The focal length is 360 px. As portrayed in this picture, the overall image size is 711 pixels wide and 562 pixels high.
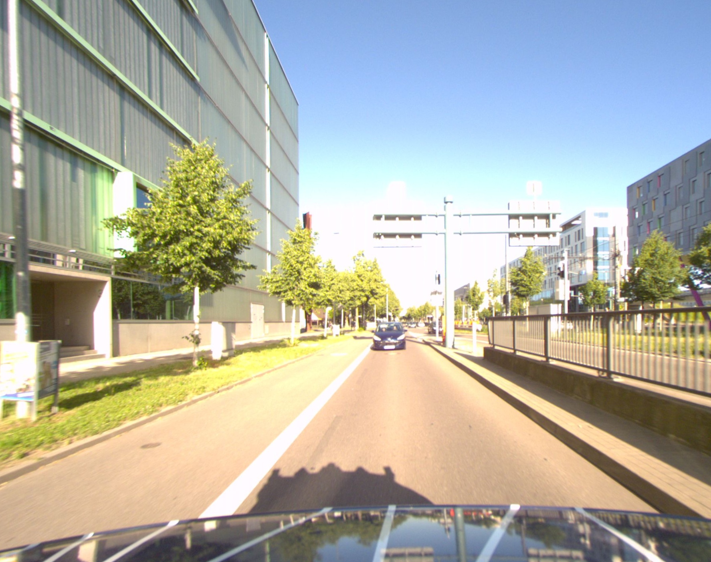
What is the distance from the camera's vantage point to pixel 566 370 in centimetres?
606

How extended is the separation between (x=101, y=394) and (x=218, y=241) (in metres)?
4.77

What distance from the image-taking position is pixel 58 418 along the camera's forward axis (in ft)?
21.1

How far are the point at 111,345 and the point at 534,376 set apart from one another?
1492 cm

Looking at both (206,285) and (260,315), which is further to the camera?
(260,315)

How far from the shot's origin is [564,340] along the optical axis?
629cm

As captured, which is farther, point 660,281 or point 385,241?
point 660,281

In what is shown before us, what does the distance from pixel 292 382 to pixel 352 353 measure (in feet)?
28.2

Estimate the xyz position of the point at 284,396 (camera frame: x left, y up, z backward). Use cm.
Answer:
(156, -263, -821)

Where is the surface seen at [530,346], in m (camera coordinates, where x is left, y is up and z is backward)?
(-4.12, -1.51, -8.00)

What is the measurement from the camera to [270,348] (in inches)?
776

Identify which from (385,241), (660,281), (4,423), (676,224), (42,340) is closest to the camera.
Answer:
(4,423)

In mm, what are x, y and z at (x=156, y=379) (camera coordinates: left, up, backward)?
(5394, -2733, -10356)

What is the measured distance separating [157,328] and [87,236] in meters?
4.92

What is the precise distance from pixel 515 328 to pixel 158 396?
28.3 ft

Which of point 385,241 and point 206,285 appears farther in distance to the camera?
point 385,241

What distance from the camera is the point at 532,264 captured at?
2732cm

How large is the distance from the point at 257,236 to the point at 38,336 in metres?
10.2

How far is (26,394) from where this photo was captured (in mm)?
5804

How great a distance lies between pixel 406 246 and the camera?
62.0 ft

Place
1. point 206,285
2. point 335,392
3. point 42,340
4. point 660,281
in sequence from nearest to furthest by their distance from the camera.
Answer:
point 335,392 → point 206,285 → point 42,340 → point 660,281

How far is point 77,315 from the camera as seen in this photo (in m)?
14.5

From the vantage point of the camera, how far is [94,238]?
15.3 m
